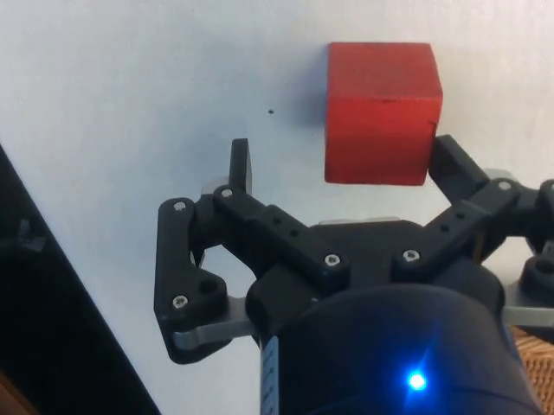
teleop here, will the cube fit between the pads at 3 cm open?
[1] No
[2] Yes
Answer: [1]
